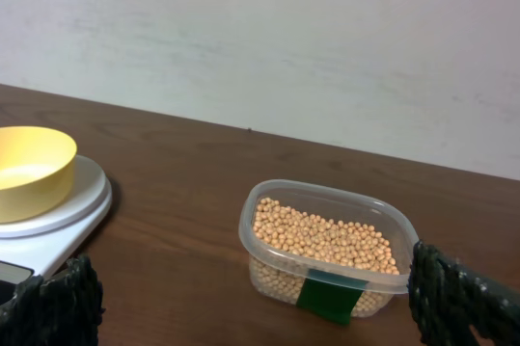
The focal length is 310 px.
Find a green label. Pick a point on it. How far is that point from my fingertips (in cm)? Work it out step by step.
Where the fingertips would meet: at (245, 286), depth ~ 9.5 cm
Green label: at (327, 299), depth ~ 26.3 cm
Ahead = object depth - fingertip depth = 26.3 - 9.5 = 16.8 cm
Right of the fingertips ~ 6.9 cm
Down from the fingertips ~ 7.3 cm
Straight-line distance = sqrt(ahead**2 + right**2 + down**2) = sqrt(16.8**2 + 6.9**2 + 7.3**2) = 19.6 cm
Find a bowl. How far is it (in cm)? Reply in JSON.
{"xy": [5, 164], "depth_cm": 32.7}
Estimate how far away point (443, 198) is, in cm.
49.5
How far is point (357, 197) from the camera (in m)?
0.33
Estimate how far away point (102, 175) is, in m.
0.36
